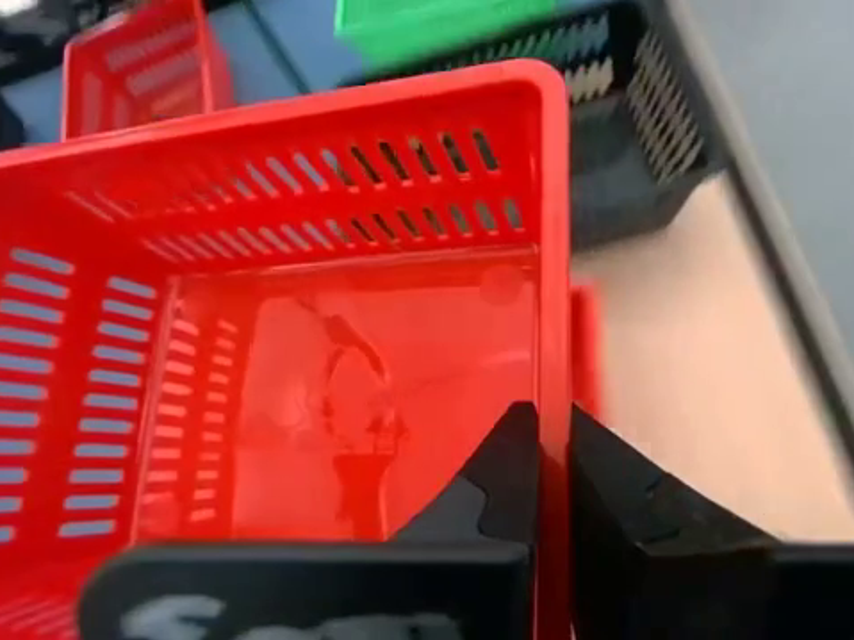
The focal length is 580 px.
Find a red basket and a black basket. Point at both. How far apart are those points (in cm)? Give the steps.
Red basket: pixel (145, 63), depth ≈ 46.2 cm
Black basket: pixel (644, 134), depth ≈ 28.3 cm
Gap in the image plane ≈ 37.1 cm
Depth gap = 46.2 - 28.3 = 17.9 cm
Distance = sqrt(gap in the image plane^2 + depth gap^2) = sqrt(37.1^2 + 17.9^2) = 41.2 cm
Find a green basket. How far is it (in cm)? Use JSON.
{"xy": [398, 29], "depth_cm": 36.3}
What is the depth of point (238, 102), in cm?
45.6
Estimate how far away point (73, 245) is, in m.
0.165
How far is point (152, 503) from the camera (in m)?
0.172
